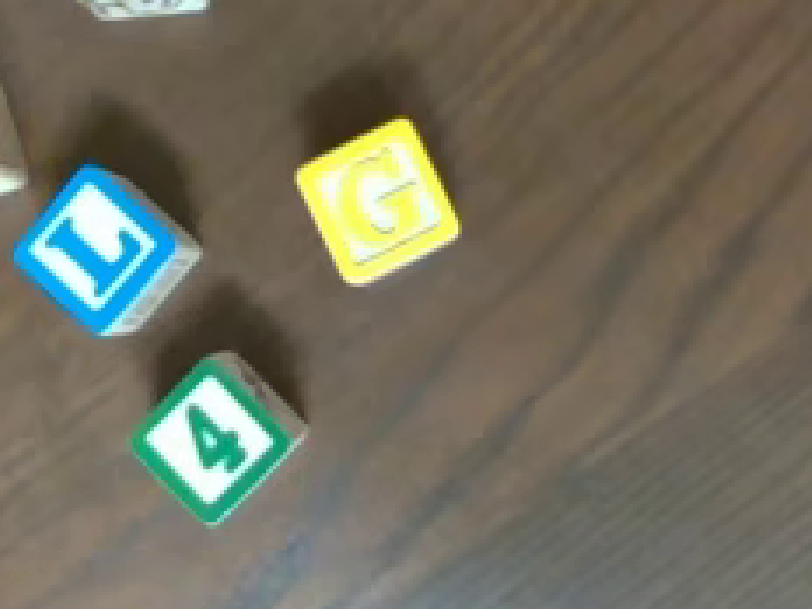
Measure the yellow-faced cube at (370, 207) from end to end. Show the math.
Real span ≈ 3.0 cm
Edges: (320, 233), (436, 175)
Span in the image = sqrt((436 - 320)^2 + (233 - 175)^2) = 130 px
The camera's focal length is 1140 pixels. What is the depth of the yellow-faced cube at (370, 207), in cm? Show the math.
Distance from the camera = focal length * real span / span in the image = 1140 * 3.0 / 130 = 26.3 cm
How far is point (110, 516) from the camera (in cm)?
30.4
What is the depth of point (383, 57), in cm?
29.0
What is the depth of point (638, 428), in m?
0.293
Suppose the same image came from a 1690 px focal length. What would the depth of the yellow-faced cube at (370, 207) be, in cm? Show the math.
Distance from the camera = focal length * real span / span in the image = 1690 * 3.0 / 130 = 39.0 cm
